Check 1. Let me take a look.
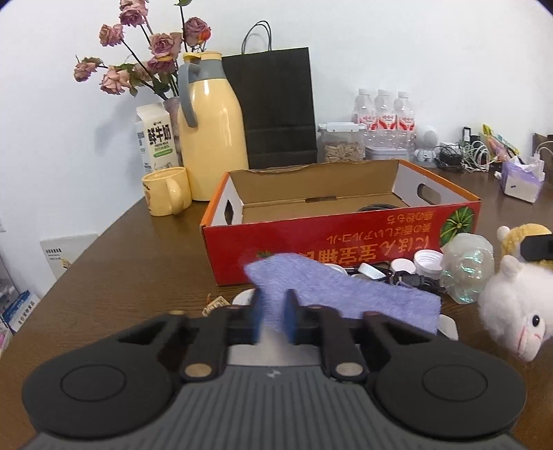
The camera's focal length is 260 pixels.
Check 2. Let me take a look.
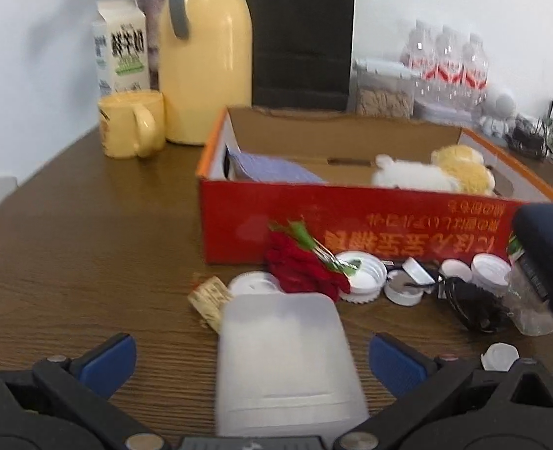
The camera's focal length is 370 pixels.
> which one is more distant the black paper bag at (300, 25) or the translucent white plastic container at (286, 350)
the black paper bag
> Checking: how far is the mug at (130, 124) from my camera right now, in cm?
~44.4 cm
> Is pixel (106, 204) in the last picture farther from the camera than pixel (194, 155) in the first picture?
no
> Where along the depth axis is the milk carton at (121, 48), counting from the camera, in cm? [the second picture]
~51.1 cm
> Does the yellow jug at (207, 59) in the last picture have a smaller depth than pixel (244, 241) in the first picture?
no
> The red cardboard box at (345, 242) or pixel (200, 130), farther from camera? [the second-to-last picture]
pixel (200, 130)
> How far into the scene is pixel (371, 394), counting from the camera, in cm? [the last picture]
~18.6 cm
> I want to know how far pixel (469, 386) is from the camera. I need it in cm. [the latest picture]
~8.1 cm
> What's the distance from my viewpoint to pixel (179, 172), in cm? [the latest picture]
~43.1 cm
